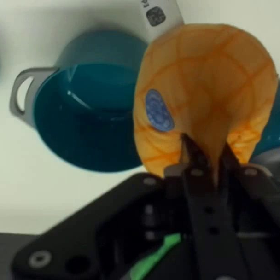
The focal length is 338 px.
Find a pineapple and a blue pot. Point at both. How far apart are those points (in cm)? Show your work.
Pineapple: at (208, 59), depth ≈ 15.2 cm
Blue pot: at (88, 118), depth ≈ 35.3 cm
Difference in the image plane ≈ 9.0 cm
Depth difference = 35.3 − 15.2 = 20.1 cm
Straight-line distance = √(difference in the image plane² + depth difference²) = √(9.0² + 20.1²) = 22.0 cm
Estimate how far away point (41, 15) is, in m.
0.305
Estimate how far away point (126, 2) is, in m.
0.297
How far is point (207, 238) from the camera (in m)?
0.086
